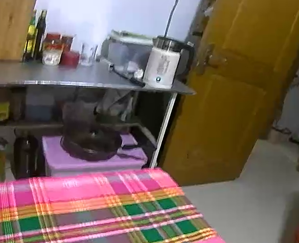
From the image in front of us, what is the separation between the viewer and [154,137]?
1.56 meters

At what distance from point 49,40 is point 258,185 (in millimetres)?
1965

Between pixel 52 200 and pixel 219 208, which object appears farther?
pixel 219 208

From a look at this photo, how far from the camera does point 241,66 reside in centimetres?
160.2

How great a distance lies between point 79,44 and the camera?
1.50 meters

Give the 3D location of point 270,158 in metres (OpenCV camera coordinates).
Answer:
(1.357, 0.372, 2.873)

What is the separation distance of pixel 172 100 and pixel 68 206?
988mm

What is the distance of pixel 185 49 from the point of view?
1312 millimetres

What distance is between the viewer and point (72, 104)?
1517 millimetres

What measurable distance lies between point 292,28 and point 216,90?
73.6 cm

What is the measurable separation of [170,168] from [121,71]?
0.71 meters

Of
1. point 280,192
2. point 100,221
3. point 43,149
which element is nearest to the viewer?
point 100,221

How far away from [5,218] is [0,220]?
0.01 metres

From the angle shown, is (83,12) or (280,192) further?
(280,192)

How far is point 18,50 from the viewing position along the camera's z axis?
1282 mm

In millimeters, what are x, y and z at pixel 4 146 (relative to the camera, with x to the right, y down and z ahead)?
(-844, 90, 1442)

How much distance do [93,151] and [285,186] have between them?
1910mm

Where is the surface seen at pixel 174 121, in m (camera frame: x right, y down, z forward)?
(0.146, 0.000, 1.604)

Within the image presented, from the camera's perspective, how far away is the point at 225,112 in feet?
5.68

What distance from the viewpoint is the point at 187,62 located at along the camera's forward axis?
133.9 centimetres

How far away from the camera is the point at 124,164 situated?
1398 mm

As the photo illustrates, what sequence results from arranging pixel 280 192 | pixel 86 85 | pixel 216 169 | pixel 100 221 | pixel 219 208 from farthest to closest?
pixel 280 192 > pixel 216 169 > pixel 219 208 > pixel 86 85 > pixel 100 221

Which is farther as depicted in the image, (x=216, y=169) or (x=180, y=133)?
(x=216, y=169)
